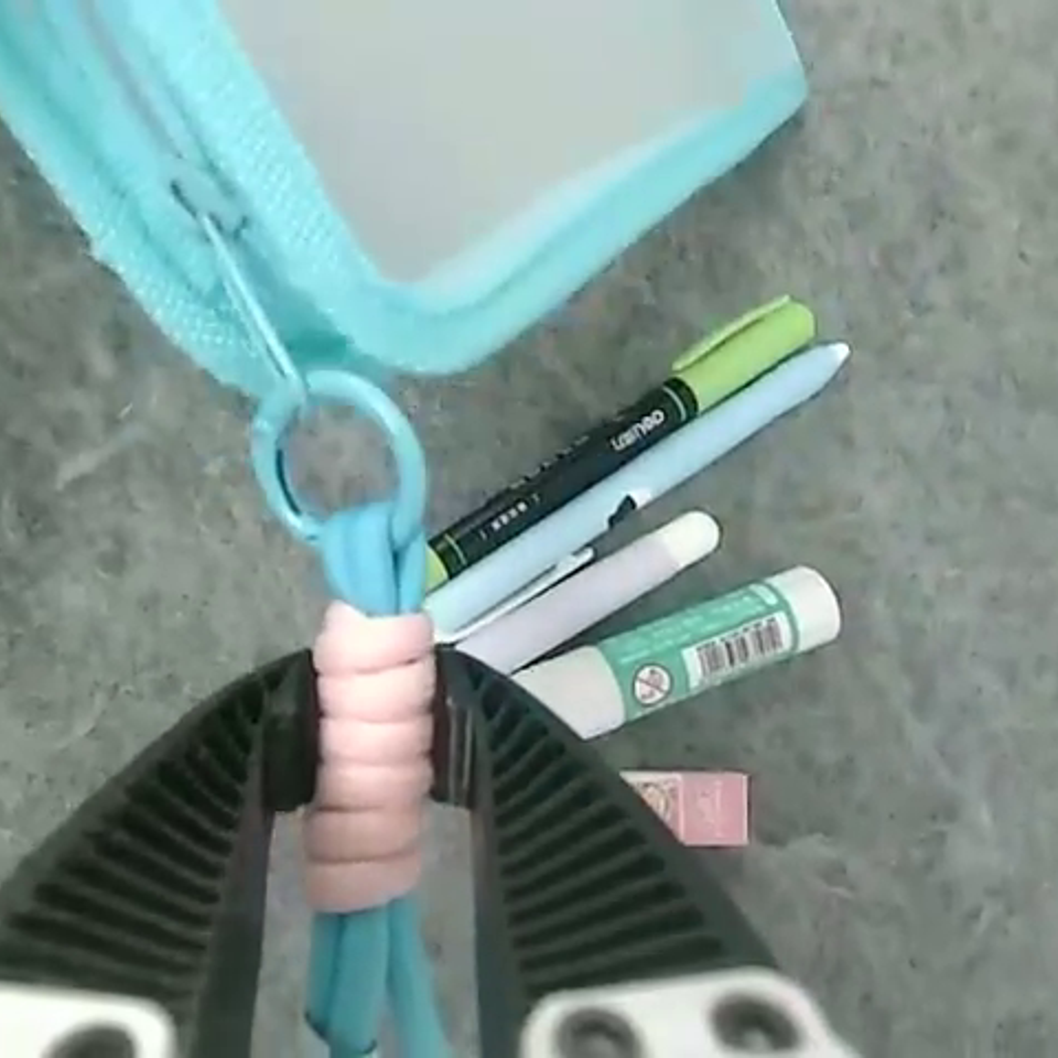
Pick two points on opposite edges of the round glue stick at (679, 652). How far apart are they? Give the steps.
Physical size ≈ 1.9 cm
Edge pixels: (667, 618), (695, 695)
Size in pixels = √((695 − 667)² + (695 − 618)²) = 82 px
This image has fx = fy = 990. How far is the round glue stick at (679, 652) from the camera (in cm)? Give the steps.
Distance from the camera = focal length × physical size ÷ size in pixels = 990 × 1.9 ÷ 82 = 22.9 cm
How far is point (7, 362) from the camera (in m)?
0.22
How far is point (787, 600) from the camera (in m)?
0.24
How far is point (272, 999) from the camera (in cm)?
21.8
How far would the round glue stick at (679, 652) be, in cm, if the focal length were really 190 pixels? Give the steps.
Distance from the camera = focal length × physical size ÷ size in pixels = 190 × 1.9 ÷ 82 = 4.4 cm
